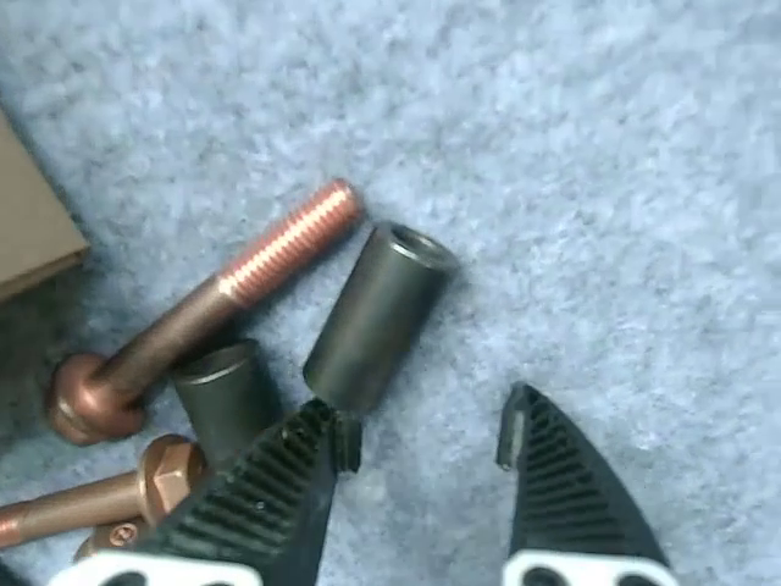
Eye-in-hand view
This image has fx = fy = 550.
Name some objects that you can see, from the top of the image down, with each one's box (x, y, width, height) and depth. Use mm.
1. cardboard box: [0, 112, 88, 190]; 93 mm
2. copper bolt: [46, 179, 316, 265]; 105 mm
3. black metal cylinder: [303, 222, 155, 192]; 95 mm
4. black metal cylinder: [172, 339, 110, 130]; 103 mm
5. copper bolt: [0, 435, 205, 113]; 112 mm
6. copper bolt: [73, 518, 75, 44]; 124 mm

